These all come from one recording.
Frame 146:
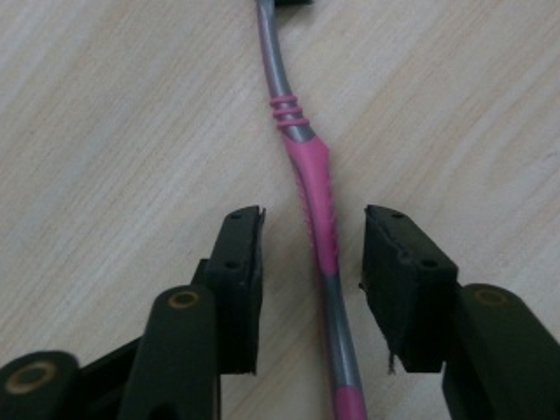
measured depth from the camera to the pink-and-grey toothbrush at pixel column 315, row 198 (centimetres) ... 11
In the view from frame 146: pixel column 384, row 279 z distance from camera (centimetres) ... 8
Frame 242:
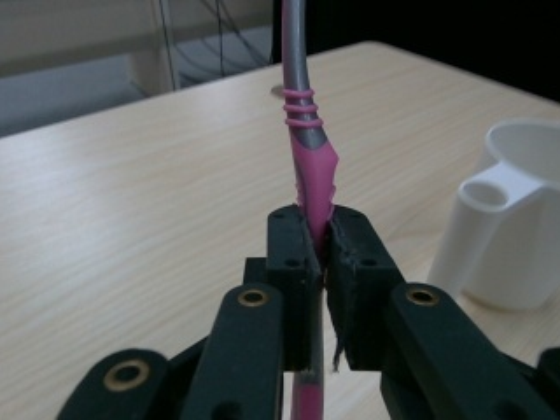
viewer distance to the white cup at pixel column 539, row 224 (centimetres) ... 19
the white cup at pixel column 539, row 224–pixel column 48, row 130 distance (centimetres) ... 44
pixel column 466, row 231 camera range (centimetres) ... 18
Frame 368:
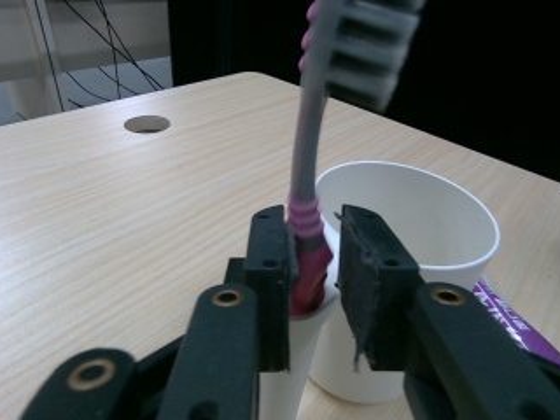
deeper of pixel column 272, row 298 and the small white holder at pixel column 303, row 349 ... small white holder at pixel column 303, row 349
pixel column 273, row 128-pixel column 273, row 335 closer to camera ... pixel column 273, row 335
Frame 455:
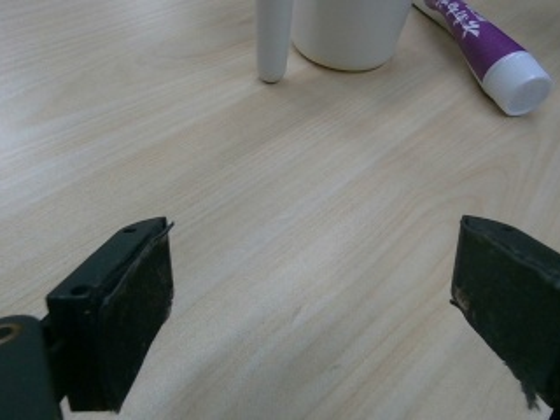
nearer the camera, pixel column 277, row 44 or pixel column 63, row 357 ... pixel column 63, row 357
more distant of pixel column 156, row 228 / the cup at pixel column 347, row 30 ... cup at pixel column 347, row 30
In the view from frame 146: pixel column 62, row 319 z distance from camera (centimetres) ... 12
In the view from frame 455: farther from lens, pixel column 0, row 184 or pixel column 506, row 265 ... pixel column 0, row 184
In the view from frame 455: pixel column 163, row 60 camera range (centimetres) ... 23
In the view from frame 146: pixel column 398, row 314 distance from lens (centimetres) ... 7
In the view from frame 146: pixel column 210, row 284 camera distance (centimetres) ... 7
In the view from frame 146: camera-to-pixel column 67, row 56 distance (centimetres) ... 12
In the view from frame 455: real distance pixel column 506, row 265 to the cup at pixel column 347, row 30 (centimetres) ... 18
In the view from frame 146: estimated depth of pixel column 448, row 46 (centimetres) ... 11
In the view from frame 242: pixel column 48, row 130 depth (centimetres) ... 40
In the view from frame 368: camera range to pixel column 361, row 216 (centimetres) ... 10
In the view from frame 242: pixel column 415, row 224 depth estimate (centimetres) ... 30
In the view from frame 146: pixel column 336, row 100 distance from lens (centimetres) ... 11
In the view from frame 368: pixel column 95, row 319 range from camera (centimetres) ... 21
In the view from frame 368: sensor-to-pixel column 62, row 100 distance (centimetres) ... 152
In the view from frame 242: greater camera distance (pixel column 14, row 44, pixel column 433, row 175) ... pixel column 14, row 44
